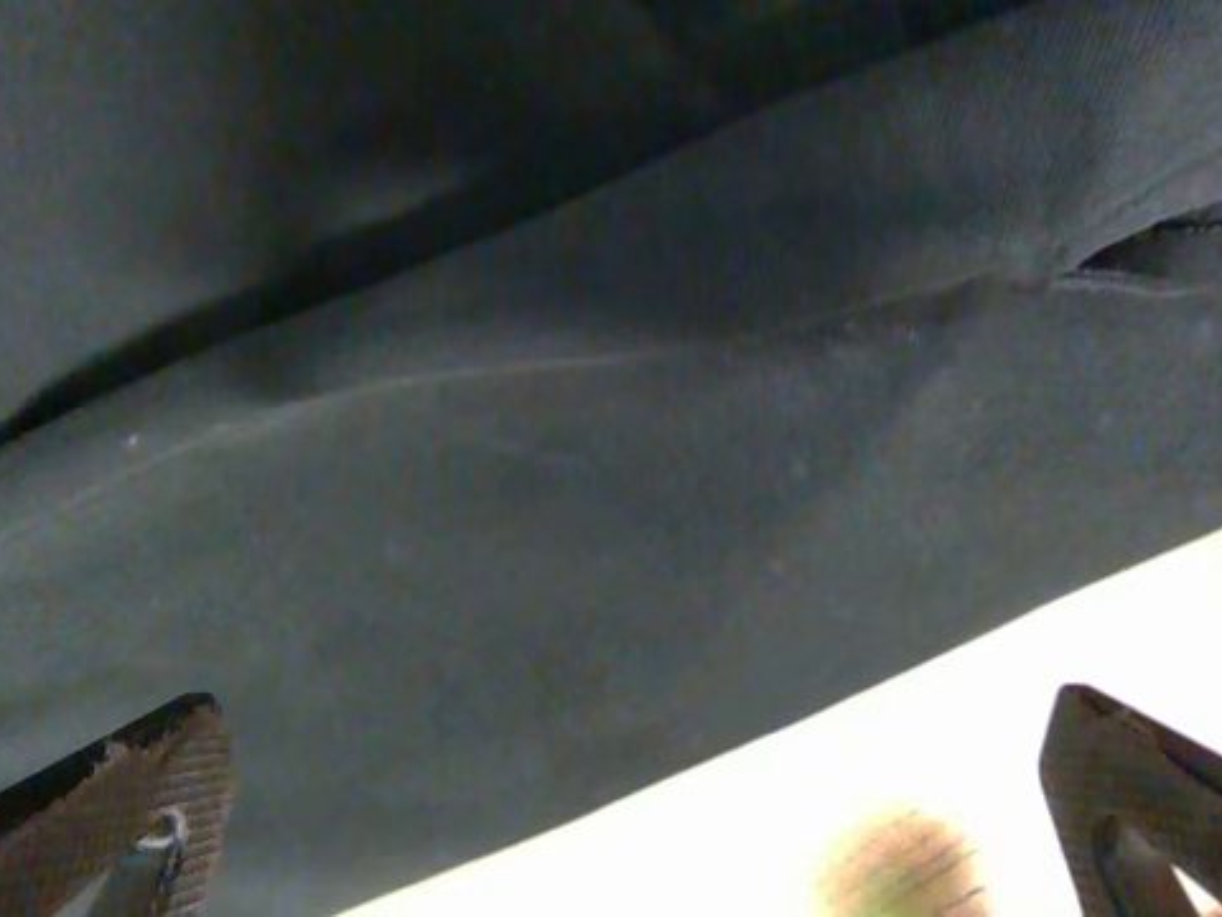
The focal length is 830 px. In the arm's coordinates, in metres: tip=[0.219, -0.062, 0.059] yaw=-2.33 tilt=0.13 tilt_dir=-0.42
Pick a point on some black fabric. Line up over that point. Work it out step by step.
Black fabric: pixel (543, 513)
Going straight down, the gripper lands at: (646, 520)
Error right in the picture ≈ -0.020 m
Error up in the picture ≈ 0.001 m
Picture right, in the arm's axes = (cos(yaw), sin(yaw)) = (cos(-2.33), sin(-2.33)) = (-0.688, -0.725)
Picture up, in the arm's axes = (-sin(yaw), cos(yaw)) = (0.725, -0.688)
Move = error right · picture right + error up · picture up = -0.020 · (-0.688, -0.725) + 0.001 · (0.725, -0.688) = (0.014, 0.014) m
Target = tip + move = (0.219, -0.062) + (0.014, 0.014) = (0.233, -0.048) m
Distance to move = √(0.014² + 0.014²) = 0.01980 m
Lined up to begin with (within 0.02 m)? 0.01980 < 0.02, so yes
